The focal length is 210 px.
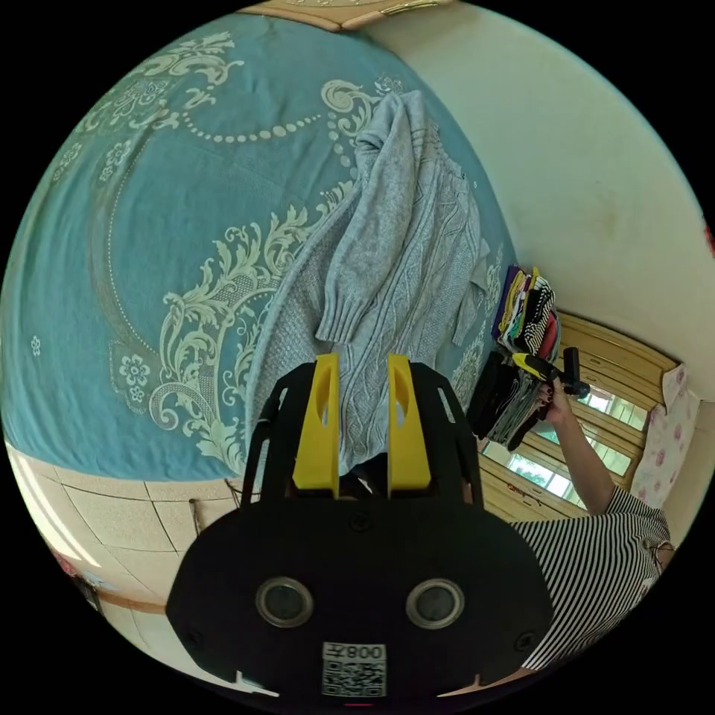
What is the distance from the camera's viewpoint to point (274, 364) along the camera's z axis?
25.4 centimetres

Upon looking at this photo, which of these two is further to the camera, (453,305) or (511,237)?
(511,237)

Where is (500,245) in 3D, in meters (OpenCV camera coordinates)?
(0.577, -0.485, 0.671)

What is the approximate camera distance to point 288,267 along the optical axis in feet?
0.774

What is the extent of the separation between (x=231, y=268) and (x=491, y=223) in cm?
81.0

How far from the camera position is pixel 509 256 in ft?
2.598

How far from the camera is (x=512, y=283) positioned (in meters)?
0.801

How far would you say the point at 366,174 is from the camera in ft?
0.763

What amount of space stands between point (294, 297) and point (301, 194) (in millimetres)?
138

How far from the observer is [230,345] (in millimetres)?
220

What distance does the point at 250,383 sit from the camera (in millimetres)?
241

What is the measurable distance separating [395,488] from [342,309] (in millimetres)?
271

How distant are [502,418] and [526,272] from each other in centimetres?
73.9

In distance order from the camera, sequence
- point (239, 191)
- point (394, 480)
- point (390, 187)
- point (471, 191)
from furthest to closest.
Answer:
point (471, 191)
point (390, 187)
point (239, 191)
point (394, 480)

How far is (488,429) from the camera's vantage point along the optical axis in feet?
2.902

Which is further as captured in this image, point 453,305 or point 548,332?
point 548,332

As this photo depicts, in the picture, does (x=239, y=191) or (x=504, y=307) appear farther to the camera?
(x=504, y=307)

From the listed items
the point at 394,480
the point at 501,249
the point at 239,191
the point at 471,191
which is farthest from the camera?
the point at 501,249

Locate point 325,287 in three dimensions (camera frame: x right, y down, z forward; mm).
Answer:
(-50, -102, 272)

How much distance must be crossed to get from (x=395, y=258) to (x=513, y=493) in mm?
1992

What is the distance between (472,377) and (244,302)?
0.886m

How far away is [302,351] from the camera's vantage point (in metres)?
0.276

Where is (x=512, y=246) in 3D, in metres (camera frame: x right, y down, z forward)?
(0.765, -0.588, 0.794)
